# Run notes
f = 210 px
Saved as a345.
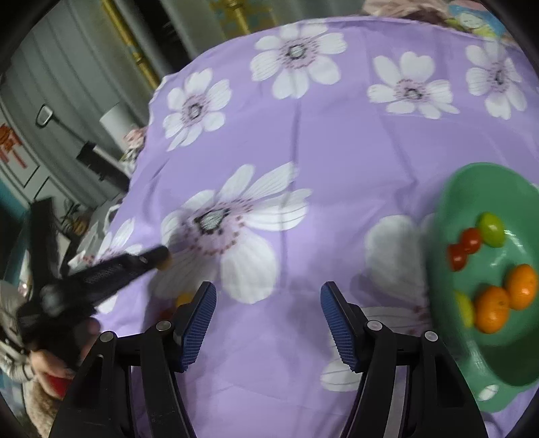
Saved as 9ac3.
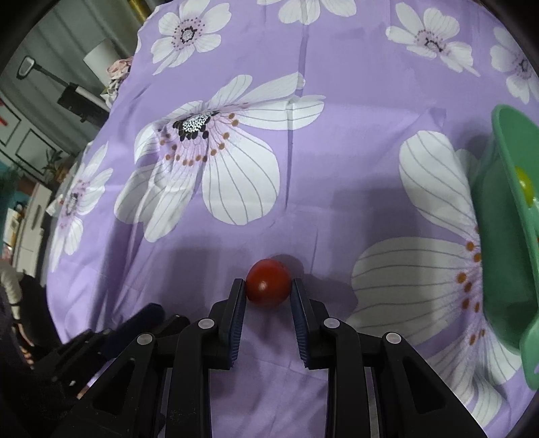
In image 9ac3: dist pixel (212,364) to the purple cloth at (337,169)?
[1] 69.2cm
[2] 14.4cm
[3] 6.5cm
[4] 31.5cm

2

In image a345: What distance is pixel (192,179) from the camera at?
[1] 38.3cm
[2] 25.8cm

1

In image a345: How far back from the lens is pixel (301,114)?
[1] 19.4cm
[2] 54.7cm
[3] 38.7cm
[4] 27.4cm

3

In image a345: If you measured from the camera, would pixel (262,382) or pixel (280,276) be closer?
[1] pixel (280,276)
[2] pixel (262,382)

2

